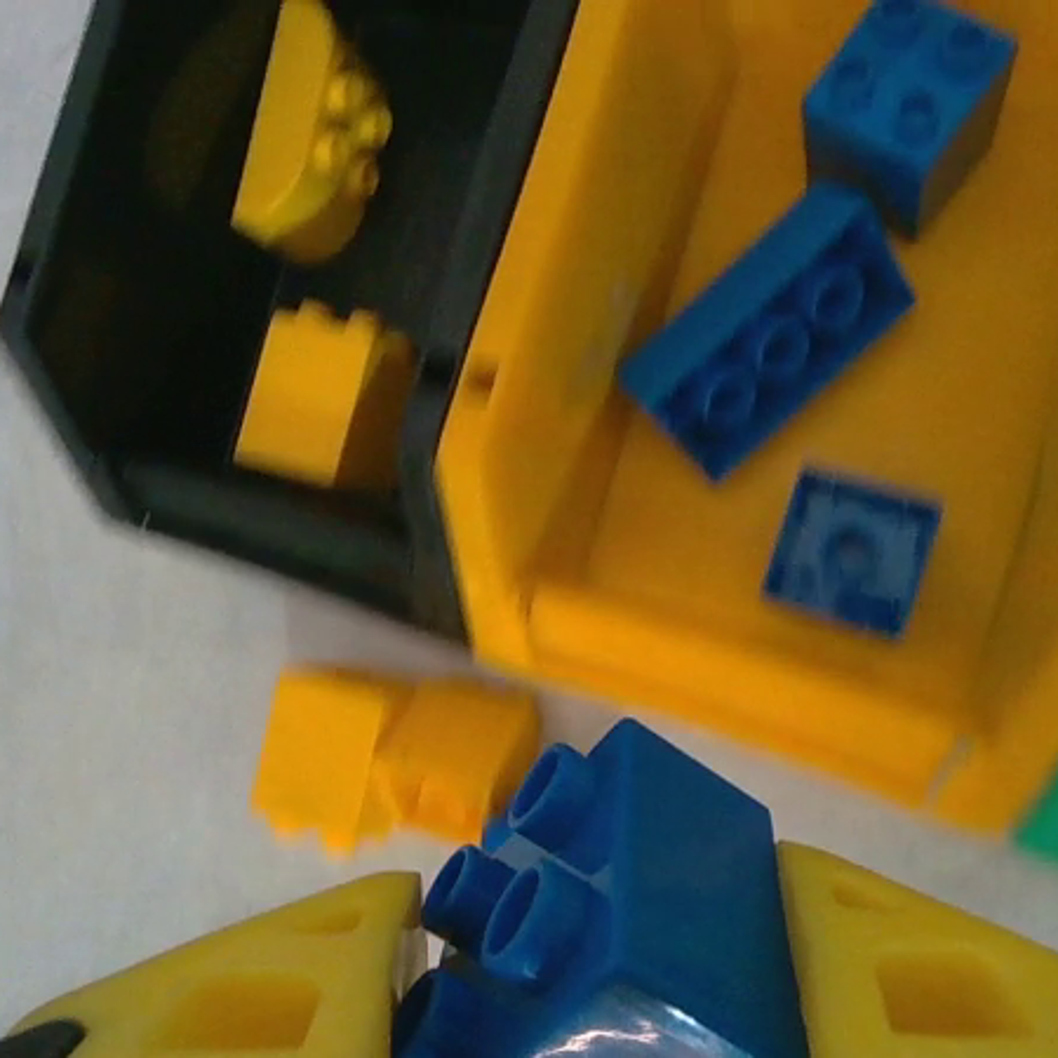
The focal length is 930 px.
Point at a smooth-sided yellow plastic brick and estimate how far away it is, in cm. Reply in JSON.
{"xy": [332, 382], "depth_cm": 23.6}
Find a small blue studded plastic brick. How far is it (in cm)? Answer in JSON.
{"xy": [901, 111], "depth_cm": 19.0}
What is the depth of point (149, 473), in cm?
24.0
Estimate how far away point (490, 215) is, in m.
0.177
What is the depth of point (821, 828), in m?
0.224
